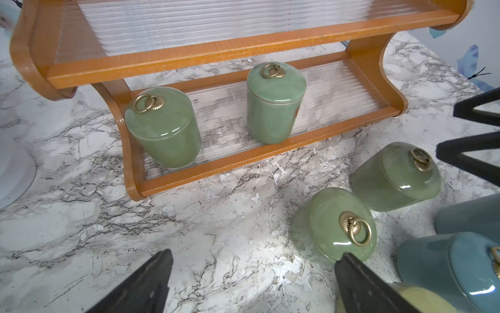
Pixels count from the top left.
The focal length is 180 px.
[INFO] required vertical fingertip shift to the sage green canister at column 275, row 80, wrist frame: up 2.8 in
[INFO] offset from gripper axis to the blue canister at column 450, row 264: right 8.0 in, down 3.3 in
[INFO] the sage green canister at column 275, row 80 left or right of hand: right
[INFO] the blue canister at column 450, row 264 approach depth from the jaw tips: 2.0 in
[INFO] end effector to the sage green canister at column 275, row 80 axial: 7.0 in
